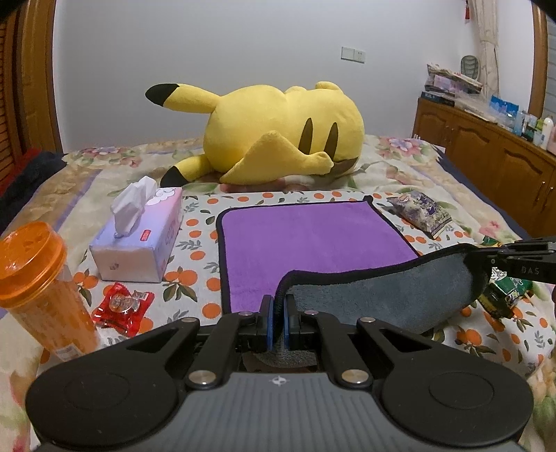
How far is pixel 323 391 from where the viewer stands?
0.179 ft

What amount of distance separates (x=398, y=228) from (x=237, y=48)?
4.772ft

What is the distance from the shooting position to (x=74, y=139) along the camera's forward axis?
1.268m

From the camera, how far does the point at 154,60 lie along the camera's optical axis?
3.740ft

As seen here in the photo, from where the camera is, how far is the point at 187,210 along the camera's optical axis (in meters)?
0.444

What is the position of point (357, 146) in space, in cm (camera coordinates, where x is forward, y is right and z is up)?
(58.7, 19.0, 23.2)

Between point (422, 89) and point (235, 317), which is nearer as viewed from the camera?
point (235, 317)

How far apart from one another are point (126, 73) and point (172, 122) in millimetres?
488

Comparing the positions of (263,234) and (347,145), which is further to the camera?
(347,145)

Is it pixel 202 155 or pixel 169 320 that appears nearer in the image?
pixel 169 320

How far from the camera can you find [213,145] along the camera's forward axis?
530 mm

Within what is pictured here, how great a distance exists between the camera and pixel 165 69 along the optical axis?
1.199 meters

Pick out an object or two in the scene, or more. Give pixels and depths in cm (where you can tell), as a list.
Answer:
- yellow plush toy (278,132)
- red candy packet (121,306): 24.1 cm
- tissue box (139,240): 26.9 cm
- purple towel (312,240): 38.7 cm
- wooden cabinet (493,150): 102.4 cm
- orange cup (38,284)

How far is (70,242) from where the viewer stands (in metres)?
0.344

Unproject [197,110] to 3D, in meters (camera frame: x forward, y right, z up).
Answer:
(0.503, -0.185, 0.290)

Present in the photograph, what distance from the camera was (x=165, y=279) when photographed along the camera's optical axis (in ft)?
0.988

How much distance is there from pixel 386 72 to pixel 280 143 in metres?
1.592

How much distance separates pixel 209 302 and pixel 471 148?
168.3 cm
